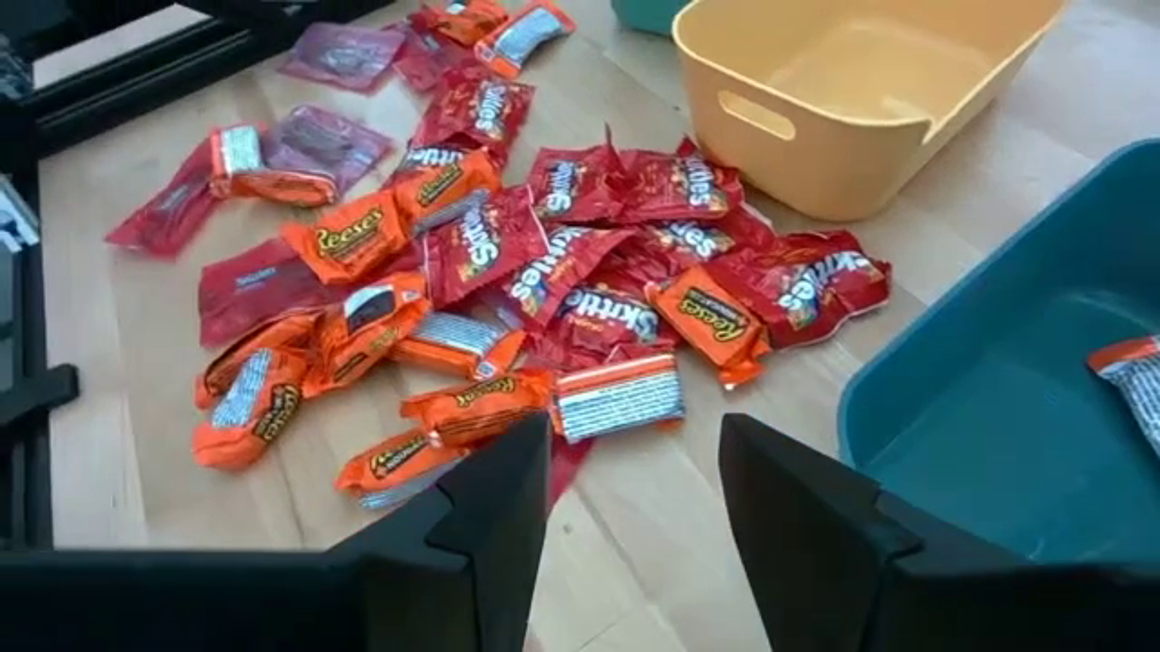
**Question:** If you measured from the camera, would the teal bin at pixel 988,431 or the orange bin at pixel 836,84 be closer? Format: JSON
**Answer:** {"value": "teal bin"}

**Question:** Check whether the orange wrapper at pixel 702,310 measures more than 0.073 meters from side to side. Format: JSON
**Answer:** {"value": false}

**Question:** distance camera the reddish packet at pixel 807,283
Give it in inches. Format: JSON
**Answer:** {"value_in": 11}

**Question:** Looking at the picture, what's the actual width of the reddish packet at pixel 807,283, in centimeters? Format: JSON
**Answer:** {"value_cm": 7}

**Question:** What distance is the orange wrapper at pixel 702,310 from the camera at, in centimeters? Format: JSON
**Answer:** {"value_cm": 28}

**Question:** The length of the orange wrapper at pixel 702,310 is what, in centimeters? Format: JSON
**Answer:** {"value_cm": 6}

